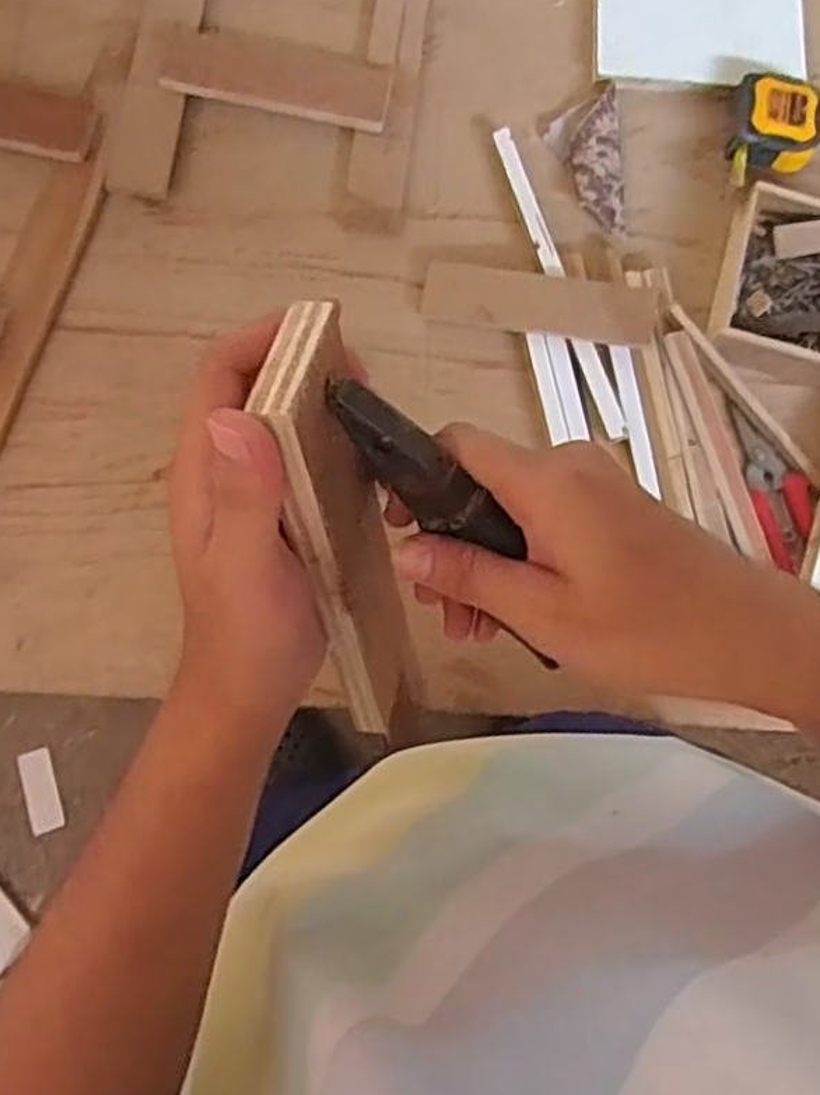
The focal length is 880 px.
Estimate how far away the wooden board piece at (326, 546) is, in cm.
32.4
